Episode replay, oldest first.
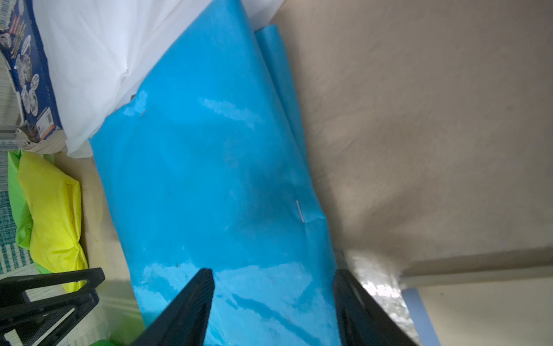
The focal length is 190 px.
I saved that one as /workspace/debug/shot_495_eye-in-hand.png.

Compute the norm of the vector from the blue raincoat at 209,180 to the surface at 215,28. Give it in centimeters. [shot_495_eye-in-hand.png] Roughly 7.9 centimetres in a straight line.
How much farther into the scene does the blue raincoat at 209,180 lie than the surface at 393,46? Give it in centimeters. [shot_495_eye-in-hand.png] My estimate is 3.6 centimetres.
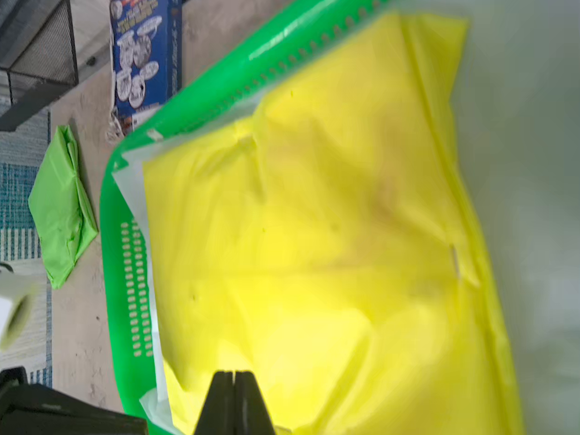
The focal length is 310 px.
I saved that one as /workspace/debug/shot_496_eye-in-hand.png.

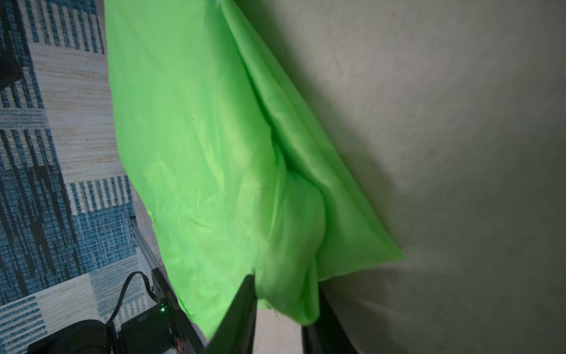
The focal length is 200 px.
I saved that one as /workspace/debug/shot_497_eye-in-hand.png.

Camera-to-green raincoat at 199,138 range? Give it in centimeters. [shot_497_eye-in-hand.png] Approximately 9.7 centimetres.
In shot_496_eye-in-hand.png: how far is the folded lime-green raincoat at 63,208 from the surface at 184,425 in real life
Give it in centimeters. My estimate is 49.8 centimetres.
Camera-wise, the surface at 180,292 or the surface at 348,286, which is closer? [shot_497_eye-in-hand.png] The surface at 348,286, I think.
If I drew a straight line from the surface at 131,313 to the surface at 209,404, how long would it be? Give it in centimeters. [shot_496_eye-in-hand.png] Best guess: 26.3 centimetres.
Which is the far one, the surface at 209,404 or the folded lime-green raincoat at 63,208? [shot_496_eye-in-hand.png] It's the folded lime-green raincoat at 63,208.
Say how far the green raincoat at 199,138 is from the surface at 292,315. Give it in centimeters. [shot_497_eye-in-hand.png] 8.1 centimetres
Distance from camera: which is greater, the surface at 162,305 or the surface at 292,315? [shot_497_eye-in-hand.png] The surface at 162,305, by depth.
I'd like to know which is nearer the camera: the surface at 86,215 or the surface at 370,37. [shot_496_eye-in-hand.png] The nearer one is the surface at 370,37.
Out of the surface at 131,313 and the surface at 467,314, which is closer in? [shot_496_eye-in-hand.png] Looks like the surface at 467,314.
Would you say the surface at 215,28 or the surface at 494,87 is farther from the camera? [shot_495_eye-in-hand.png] The surface at 215,28 is deeper.
